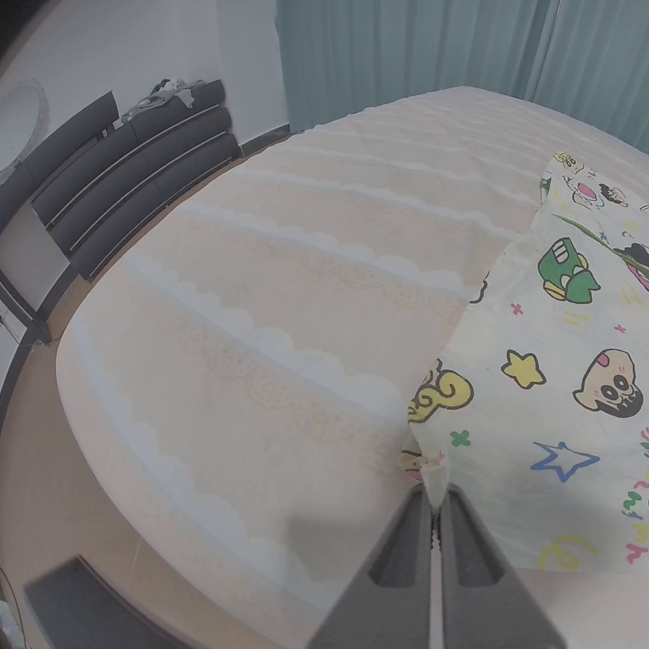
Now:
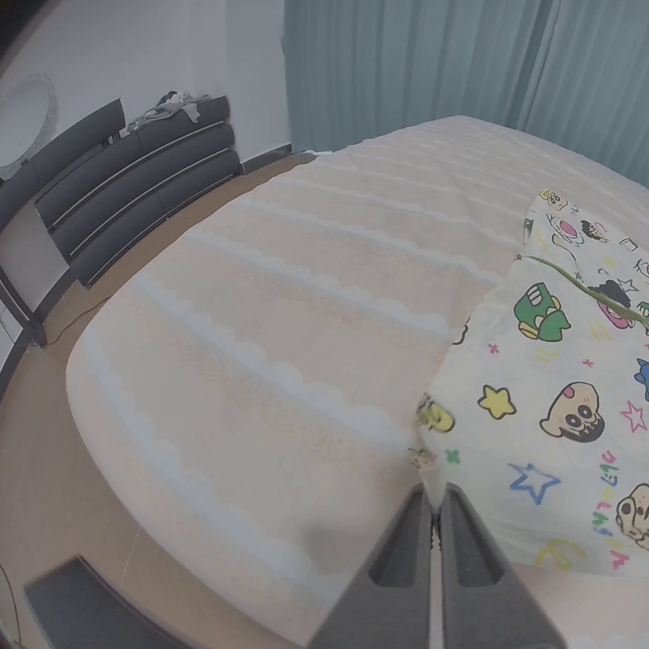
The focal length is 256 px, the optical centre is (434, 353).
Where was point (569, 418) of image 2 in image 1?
[605, 390]
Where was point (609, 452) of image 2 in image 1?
[648, 429]
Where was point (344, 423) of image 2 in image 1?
[341, 396]
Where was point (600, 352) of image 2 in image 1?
[633, 318]
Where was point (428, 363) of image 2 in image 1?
[441, 325]
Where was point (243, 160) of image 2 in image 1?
[241, 142]
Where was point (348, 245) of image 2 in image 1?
[348, 204]
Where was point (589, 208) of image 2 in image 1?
[606, 174]
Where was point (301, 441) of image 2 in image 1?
[291, 418]
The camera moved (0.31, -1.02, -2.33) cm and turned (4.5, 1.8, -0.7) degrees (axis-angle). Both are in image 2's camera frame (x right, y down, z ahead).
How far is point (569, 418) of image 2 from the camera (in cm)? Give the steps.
In image 1: (605, 390)
Lens distortion: too large to triangulate
Estimated depth ~ 14.1 cm
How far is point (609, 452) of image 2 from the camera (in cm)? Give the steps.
In image 1: (648, 429)
Lens distortion: too large to triangulate
Estimated depth ~ 13.0 cm
